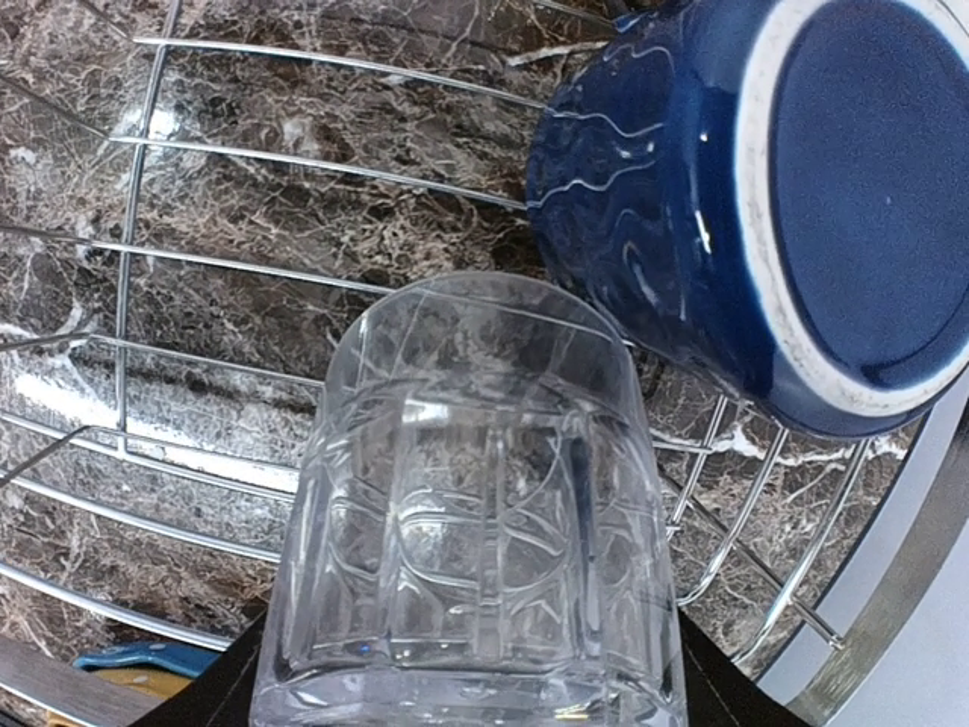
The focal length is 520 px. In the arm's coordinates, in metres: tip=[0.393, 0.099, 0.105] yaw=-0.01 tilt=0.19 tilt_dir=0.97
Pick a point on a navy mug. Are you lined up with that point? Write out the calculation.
Navy mug: at (748, 177)
Where the gripper would land: (444, 439)
Error right in the picture ≈ 0.032 m
Error up in the picture ≈ 0.082 m
Picture right, in the arm's axes = (cos(yaw), sin(yaw)) = (cos(-0.01), sin(-0.01)) = (1.000, -0.010)
Picture up, in the arm's axes = (-sin(yaw), cos(yaw)) = (0.010, 1.000)
Move = error right * picture right + error up * picture up = 0.032 * (1.000, -0.010) + 0.082 * (0.010, 1.000) = (0.033, 0.082) m
Target = tip + move = (0.393, 0.099) + (0.033, 0.082) = (0.426, 0.181) m
Distance to move = sqrt(0.033^2 + 0.082^2) = 0.088 m
Lined up (within 0.02 m)? 0.088 >= 0.02, so no
